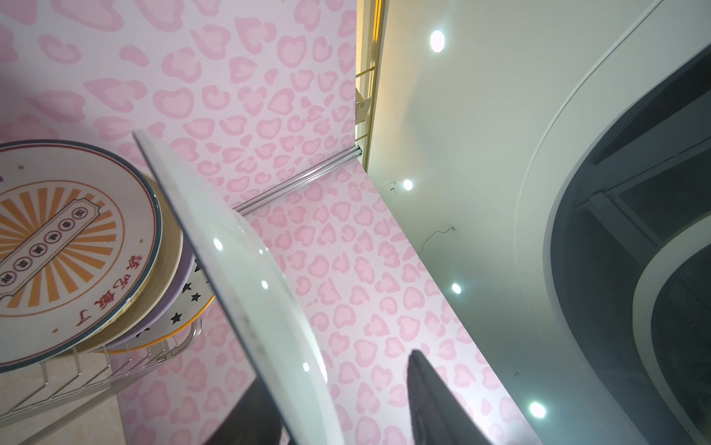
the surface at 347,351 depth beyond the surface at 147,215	49.8 cm
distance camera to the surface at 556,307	186.1 cm
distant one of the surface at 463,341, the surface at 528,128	The surface at 528,128
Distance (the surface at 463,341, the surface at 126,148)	98.6 cm
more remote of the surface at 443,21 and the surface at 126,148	The surface at 443,21
